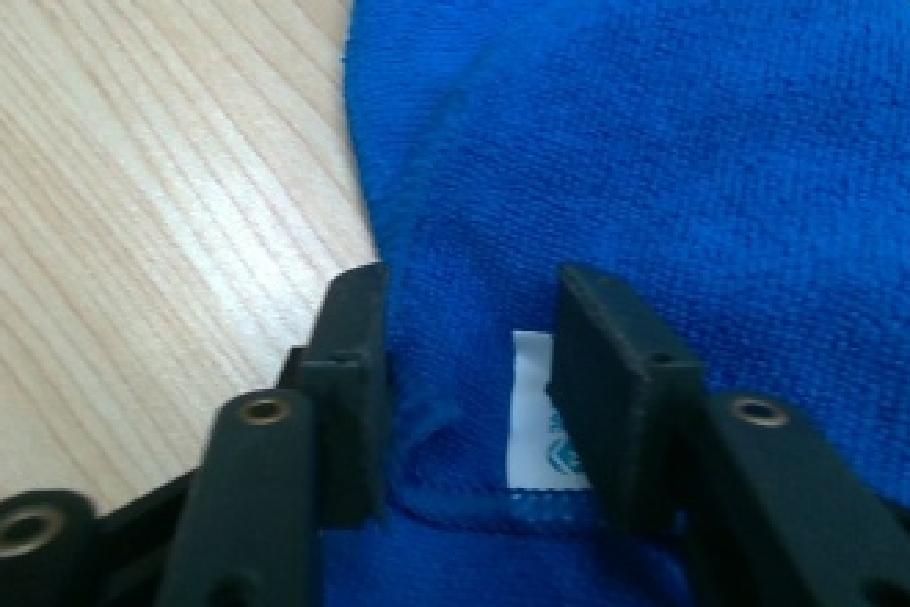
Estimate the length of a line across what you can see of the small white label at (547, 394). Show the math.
Physical size ≈ 2.5 cm
Edge pixels: (547, 335), (547, 489)
Size in the image = 489 - 335 = 154 px
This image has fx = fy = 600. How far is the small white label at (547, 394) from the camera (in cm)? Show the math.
Depth = focal length * physical size / size in the image = 600 * 2.5 / 154 = 9.7 cm
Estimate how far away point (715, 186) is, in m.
0.12
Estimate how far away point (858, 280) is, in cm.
9.8
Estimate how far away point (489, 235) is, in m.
0.11
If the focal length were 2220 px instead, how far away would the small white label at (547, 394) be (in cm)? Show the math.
Depth = focal length * physical size / size in the image = 2220 * 2.5 / 154 = 36.0 cm
